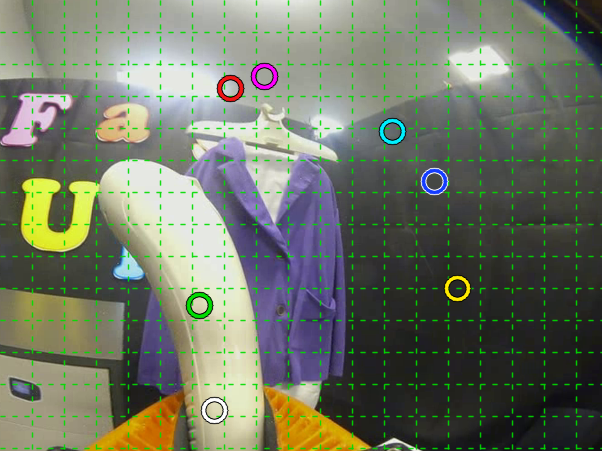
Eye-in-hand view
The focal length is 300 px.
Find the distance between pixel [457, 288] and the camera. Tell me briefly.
In this image, the depth of pixel [457, 288] is roughly 56.5 cm.
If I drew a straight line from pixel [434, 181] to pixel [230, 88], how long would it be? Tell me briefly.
Measured in 3D, the distance from pixel [434, 181] to pixel [230, 88] is 317.6 cm.
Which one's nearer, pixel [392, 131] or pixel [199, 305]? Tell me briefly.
Of pixel [392, 131] and pixel [199, 305], the one in front from the camera's view is pixel [199, 305].
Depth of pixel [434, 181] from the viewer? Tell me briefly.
Pixel [434, 181] is at a depth of 67.7 cm.
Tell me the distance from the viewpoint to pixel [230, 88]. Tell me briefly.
From the viewpoint of this photo, pixel [230, 88] is 310.3 cm away.
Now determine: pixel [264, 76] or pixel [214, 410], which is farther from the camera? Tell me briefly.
Of pixel [264, 76] and pixel [214, 410], the camera is farther from pixel [264, 76].
